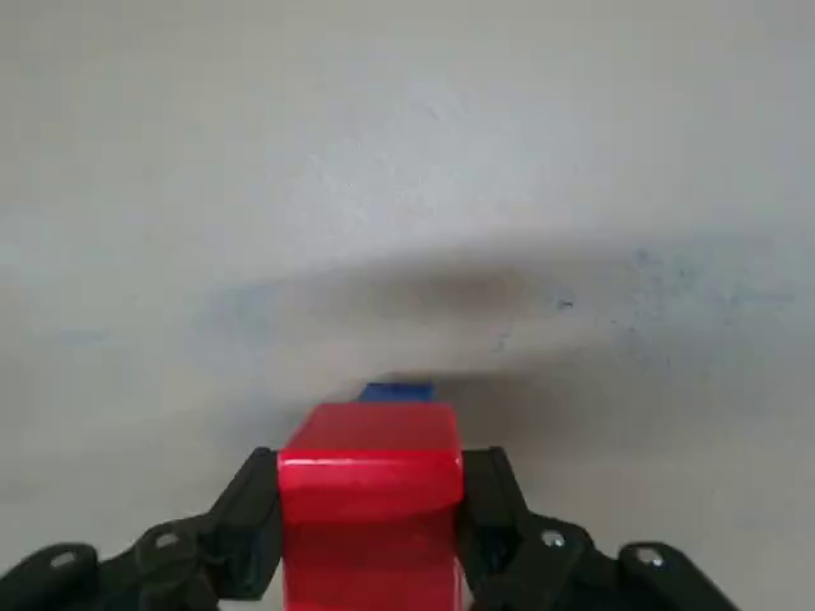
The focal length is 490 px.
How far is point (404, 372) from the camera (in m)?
0.232
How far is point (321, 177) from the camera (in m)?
0.223
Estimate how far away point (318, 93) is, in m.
0.218
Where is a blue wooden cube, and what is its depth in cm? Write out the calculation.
Location: (395, 391)
Edge pixels: (362, 391), (433, 391)
Apparent span = 433 - 362 = 71 px
Real span ~ 3.2 cm
Depth = focal length * real span / apparent span = 490 * 3.2 / 71 = 22.1 cm
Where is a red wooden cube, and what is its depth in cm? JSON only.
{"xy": [372, 490], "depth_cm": 12.1}
